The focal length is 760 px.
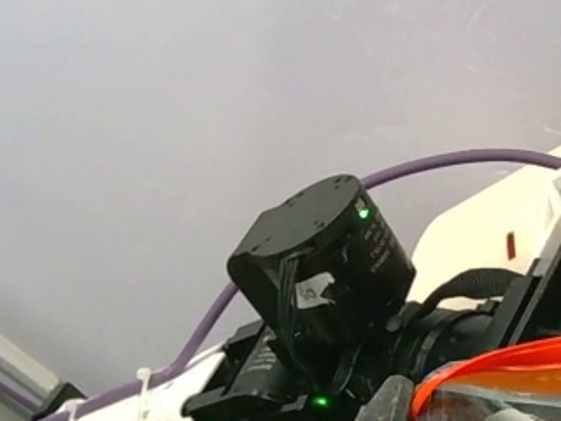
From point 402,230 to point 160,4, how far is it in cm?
29.1

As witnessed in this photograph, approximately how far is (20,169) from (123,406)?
34.9 cm

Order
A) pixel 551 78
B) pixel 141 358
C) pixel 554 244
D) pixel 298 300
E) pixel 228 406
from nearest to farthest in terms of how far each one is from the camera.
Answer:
1. pixel 554 244
2. pixel 298 300
3. pixel 228 406
4. pixel 551 78
5. pixel 141 358

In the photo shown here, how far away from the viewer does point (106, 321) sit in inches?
31.29

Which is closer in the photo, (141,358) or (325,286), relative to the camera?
(325,286)

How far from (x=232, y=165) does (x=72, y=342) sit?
24.3cm

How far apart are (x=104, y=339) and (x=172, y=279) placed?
0.310 feet

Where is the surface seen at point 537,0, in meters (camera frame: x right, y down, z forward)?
(0.231, -0.191, 0.679)

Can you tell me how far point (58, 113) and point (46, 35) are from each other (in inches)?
2.52

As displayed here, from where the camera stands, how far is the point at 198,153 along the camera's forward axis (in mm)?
740

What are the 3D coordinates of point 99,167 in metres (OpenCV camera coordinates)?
(-0.157, -0.036, 0.750)

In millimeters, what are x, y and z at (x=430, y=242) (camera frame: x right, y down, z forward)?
(119, 25, 601)

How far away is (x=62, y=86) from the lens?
0.731m

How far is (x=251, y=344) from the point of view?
1.370 feet

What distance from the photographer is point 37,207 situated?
30.11 inches

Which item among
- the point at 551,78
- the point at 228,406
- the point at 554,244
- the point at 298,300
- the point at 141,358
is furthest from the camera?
the point at 141,358

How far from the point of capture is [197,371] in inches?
17.16

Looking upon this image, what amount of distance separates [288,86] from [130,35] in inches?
5.37

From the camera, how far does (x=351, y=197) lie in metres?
0.316

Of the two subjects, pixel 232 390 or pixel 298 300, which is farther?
pixel 232 390

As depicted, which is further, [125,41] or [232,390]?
[125,41]

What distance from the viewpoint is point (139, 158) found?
74.5cm

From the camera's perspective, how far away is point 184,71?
0.719 m
